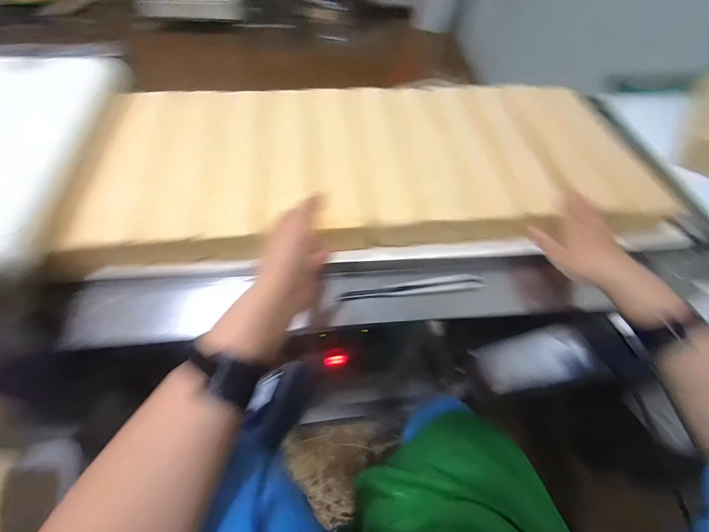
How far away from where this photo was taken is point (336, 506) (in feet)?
3.324

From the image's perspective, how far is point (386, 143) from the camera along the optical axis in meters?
0.583

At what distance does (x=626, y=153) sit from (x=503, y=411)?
885mm

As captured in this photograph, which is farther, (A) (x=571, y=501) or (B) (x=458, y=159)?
(A) (x=571, y=501)

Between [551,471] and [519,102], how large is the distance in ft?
3.490

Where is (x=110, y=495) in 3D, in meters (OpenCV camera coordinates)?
(-0.150, 0.140, 0.208)

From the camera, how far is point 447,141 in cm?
58.0

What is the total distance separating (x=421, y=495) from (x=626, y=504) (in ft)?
2.535

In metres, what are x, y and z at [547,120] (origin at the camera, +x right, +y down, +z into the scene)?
(0.347, -0.261, 0.609)

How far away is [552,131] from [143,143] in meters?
0.696

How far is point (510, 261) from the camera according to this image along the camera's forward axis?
0.507 m

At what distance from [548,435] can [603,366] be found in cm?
71.6

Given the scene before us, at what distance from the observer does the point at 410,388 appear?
1176 mm

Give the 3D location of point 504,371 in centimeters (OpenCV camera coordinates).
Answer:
(25.9, 18.2, 58.6)

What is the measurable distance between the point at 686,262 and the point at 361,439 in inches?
37.56

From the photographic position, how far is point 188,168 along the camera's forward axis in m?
0.520

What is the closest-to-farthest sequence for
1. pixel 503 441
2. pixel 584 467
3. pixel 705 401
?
pixel 705 401
pixel 503 441
pixel 584 467

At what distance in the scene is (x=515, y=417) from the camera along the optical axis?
111.7 centimetres

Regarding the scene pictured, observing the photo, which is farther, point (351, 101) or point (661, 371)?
point (351, 101)

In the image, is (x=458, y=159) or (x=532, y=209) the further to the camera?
(x=458, y=159)

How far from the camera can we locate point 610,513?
3.096ft

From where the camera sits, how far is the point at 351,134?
0.587m

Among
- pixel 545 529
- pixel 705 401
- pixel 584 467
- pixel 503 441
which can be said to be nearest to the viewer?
pixel 705 401
